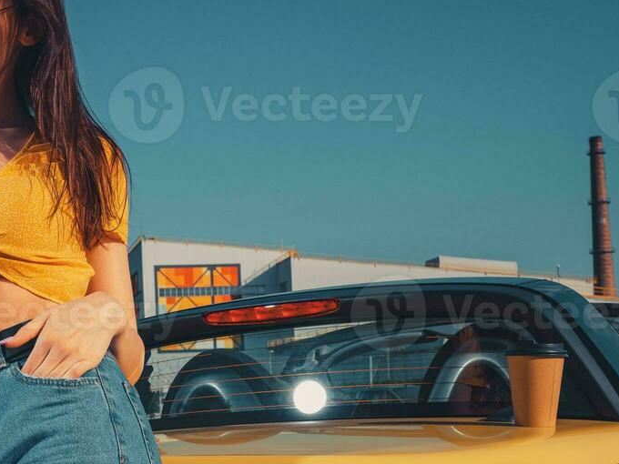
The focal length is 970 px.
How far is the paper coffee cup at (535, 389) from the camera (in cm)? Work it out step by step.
Endpoints: (539, 344), (527, 427)
Real span ≈ 15.6 cm
Apparent span = √((539 − 527)² + (427 − 344)²) = 84 px
Depth = focal length × real span / apparent span = 970 × 15.6 / 84 = 180.1 cm
